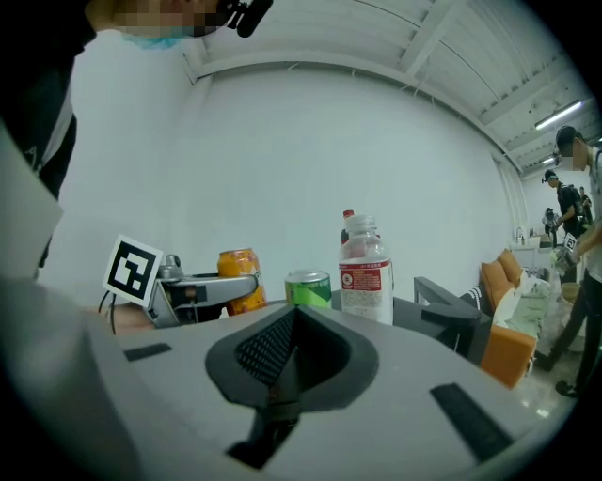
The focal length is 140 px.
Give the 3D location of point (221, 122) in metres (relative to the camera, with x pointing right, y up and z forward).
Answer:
(-0.525, 0.738, 0.698)

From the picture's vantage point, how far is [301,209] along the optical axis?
26.83 inches

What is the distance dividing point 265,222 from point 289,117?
68.8 centimetres

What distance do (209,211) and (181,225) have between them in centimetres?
18.5

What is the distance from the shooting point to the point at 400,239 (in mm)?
705

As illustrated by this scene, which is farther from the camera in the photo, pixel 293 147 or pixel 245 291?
pixel 293 147

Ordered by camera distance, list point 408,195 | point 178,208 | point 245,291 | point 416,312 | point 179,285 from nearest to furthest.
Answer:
point 179,285 < point 245,291 < point 416,312 < point 178,208 < point 408,195

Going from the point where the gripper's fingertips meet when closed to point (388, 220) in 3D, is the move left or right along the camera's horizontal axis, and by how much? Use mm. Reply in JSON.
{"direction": "right", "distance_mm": 480}

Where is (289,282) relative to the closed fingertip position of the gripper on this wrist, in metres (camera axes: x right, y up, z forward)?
(-0.010, -0.007, 0.070)

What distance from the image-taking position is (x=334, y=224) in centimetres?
68.7

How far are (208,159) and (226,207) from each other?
0.335 m

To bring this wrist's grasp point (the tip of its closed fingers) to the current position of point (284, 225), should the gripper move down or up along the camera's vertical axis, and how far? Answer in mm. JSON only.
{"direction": "up", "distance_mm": 101}

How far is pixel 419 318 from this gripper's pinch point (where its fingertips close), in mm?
248

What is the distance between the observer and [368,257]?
14.7 cm

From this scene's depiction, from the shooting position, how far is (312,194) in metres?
0.693

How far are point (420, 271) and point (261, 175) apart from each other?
1067mm

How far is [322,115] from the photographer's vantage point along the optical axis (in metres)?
0.757

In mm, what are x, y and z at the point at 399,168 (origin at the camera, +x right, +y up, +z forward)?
(623, 434, 756)

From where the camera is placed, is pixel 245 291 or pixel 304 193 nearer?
pixel 245 291

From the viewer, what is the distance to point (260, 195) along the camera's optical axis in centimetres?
67.1

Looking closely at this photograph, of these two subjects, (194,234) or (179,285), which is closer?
(179,285)

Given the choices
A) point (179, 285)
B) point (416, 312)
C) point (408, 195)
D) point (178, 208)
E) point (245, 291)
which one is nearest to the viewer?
point (179, 285)

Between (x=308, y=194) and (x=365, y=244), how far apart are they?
0.579 meters

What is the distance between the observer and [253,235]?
25.58 inches

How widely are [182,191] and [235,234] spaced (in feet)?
1.380

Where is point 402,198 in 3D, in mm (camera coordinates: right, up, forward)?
(599, 224, 734)

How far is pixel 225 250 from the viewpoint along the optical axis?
629 mm
